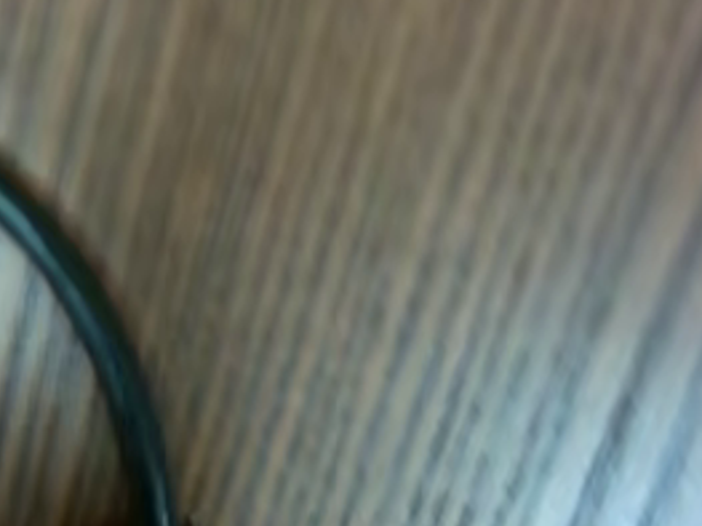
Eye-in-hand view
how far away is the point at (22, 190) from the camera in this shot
around 0.085 meters
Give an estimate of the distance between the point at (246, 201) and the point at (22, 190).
around 0.023 meters
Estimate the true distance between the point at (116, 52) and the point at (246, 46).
around 0.013 meters
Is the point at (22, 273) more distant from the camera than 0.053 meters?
yes
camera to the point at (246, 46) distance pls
around 0.089 meters
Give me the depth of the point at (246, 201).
around 0.092 meters
